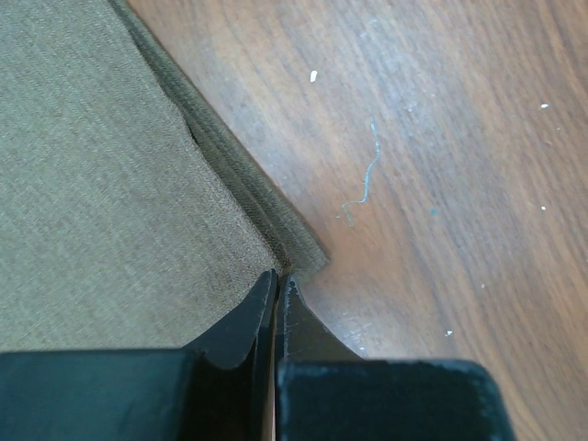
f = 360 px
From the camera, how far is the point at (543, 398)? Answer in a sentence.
The distance between the lens and the point at (543, 398) is 19 cm.

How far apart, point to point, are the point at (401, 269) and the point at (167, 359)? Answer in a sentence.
The straight-line distance between the point at (401, 269) and the point at (167, 359) is 17 cm.

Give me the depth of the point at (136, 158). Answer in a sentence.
The point at (136, 158) has a depth from the camera of 19 cm.

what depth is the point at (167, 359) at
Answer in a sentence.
The distance from the camera to the point at (167, 359) is 3 cm.

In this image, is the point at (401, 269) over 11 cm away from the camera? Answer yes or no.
Yes.

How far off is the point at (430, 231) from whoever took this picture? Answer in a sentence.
In camera coordinates, the point at (430, 231) has a depth of 18 cm.

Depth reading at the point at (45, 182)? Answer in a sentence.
The z-distance from the camera to the point at (45, 182) is 19 cm.

